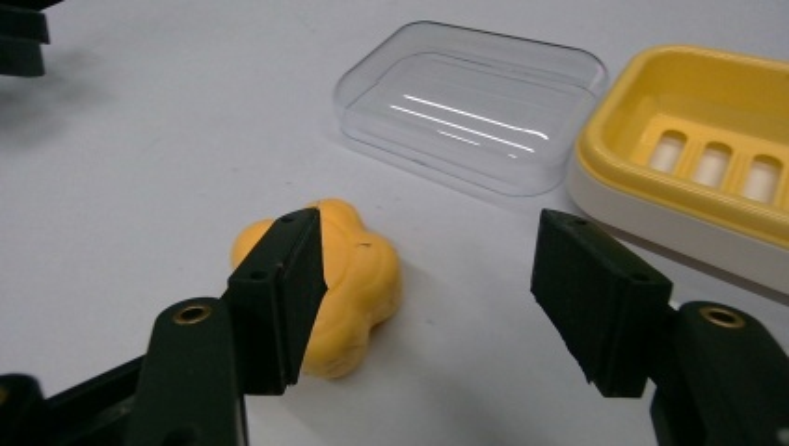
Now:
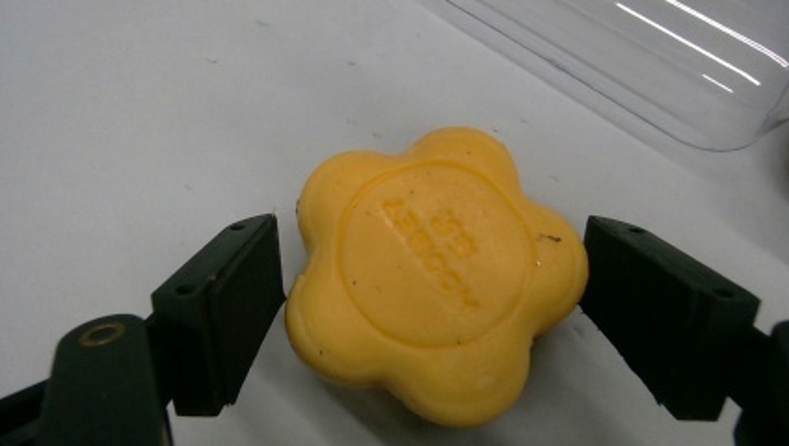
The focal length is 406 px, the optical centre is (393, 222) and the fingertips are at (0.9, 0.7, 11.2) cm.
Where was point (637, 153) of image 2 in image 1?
[471, 205]
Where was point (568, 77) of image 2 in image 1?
[427, 168]
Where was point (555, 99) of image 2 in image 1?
[417, 182]
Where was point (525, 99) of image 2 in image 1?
[398, 185]
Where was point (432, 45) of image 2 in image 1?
[339, 164]
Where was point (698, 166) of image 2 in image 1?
[516, 207]
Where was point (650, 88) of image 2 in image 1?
[475, 165]
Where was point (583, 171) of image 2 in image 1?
[435, 222]
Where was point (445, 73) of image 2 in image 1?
[347, 179]
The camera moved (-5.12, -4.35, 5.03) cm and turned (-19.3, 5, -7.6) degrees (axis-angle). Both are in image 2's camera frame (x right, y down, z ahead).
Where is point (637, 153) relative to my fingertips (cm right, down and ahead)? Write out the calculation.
In image 1: (471, 205)
Lens distortion: small
With the camera's turn undone = (471, 205) rotated by (19.3, -5, 7.6) degrees = (450, 71)
Disparity in x = 450 - 637 = -187 px
Pixels from centre = 450 - 393 = 57 px
Depth = (focal length * move right - pixels from centre * move ahead) / disparity = (406 * (-5.12) - 57 * 5.03) / (-187) = (-2078.72 - 286.71) / (-187) = -2365.43 / (-187) = 12.6 cm
Right of the camera = (x - centre x) * depth / focal length = (637 - 393) * 12.6 / 406 = 7.6 cm
Down from the camera = (y - centre y) * depth / focal length = (153 - 222) * 12.6 / 406 = -2.1 cm
Offset = (right, down, depth) - fingertips = (7.6, -2.1, 12.6) - (0.9, 0.7, 11.2) = (6.7, -2.8, 1.4) cm
Would closing now pinch that exact spot? no
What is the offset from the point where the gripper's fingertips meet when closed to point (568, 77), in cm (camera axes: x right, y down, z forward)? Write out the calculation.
In image 1: (427, 168)
Lens distortion: small
With the camera's turn undone = (427, 168) rotated by (19.3, -5, 7.6) degrees = (410, 21)
Disparity in x = 410 - 568 = -158 px
Pixels from centre = 410 - 393 = 17 px
Depth = (focal length * move right - pixels from centre * move ahead) / disparity = (406 * (-5.12) - 17 * 5.03) / (-158) = (-2078.72 - 85.51) / (-158) = -2164.23 / (-158) = 13.7 cm
Right of the camera = (x - centre x) * depth / focal length = (568 - 393) * 13.7 / 406 = 5.9 cm
Down from the camera = (y - centre y) * depth / focal length = (77 - 222) * 13.7 / 406 = -4.9 cm
Offset = (right, down, depth) - fingertips = (5.9, -4.9, 13.7) - (0.9, 0.7, 11.2) = (5.0, -5.6, 2.5) cm
Would closing now pinch that exact spot? no
